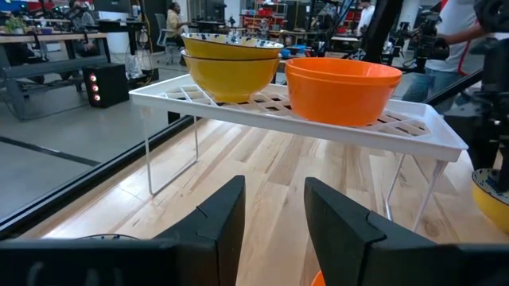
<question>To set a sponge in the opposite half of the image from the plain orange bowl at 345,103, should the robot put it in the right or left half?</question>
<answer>left</answer>
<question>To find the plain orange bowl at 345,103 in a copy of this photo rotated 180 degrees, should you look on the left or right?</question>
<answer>left</answer>
